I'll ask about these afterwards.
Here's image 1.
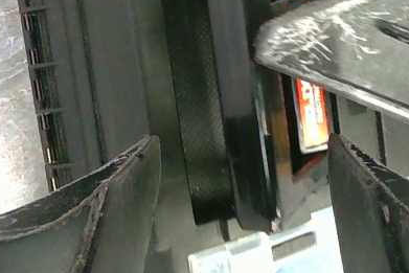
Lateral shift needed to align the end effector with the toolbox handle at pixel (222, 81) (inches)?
Left: 0.3 in.
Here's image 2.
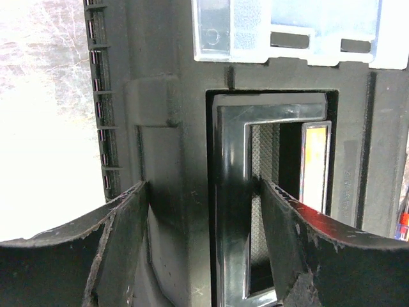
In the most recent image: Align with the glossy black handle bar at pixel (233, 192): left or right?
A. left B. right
B. right
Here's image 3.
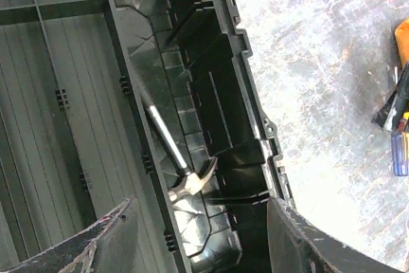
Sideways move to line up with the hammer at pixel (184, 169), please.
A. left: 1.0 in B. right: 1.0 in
A. left: 1.0 in
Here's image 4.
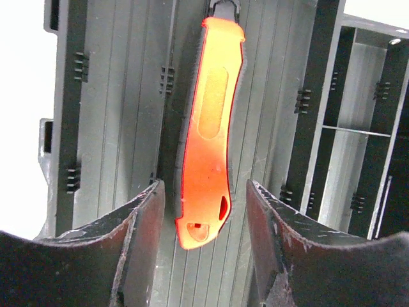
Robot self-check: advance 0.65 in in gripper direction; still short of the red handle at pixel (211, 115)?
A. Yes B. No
A. Yes
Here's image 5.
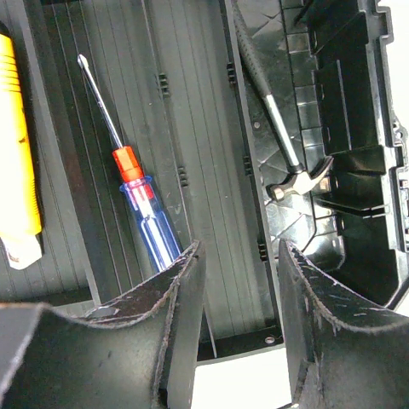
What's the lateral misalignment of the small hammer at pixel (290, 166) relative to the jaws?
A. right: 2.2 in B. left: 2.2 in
A. right: 2.2 in
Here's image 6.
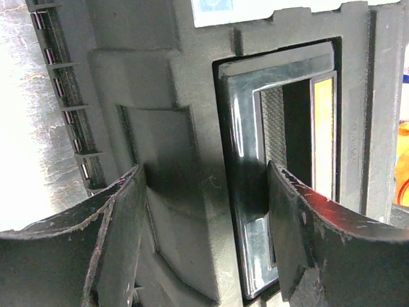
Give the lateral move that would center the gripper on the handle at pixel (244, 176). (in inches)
Right: 0.7 in.
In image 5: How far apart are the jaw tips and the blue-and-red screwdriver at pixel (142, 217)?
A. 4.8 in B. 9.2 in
A. 4.8 in
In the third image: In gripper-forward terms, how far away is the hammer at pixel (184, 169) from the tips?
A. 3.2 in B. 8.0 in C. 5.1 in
B. 8.0 in
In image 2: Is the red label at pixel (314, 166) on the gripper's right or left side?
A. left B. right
B. right
